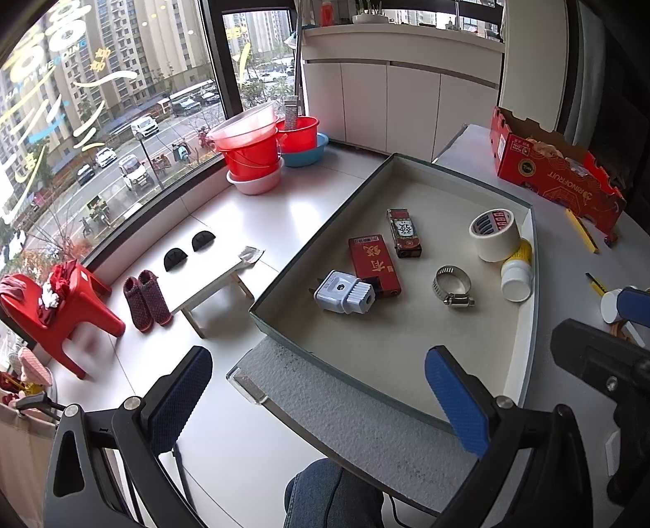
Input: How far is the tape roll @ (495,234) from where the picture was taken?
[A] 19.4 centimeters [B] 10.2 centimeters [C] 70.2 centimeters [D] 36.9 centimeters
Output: [A]
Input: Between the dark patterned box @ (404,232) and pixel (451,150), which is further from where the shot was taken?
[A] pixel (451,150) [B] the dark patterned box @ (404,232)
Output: [A]
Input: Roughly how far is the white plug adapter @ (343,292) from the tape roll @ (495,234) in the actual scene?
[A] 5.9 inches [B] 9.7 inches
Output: [A]
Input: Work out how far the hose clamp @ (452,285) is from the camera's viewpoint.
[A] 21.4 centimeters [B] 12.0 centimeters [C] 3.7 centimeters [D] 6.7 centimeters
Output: [A]
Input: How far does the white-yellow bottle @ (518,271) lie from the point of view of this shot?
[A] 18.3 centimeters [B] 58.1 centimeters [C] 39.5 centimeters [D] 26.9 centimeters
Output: [A]
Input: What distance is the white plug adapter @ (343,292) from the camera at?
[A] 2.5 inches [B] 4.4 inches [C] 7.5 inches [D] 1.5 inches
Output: [C]
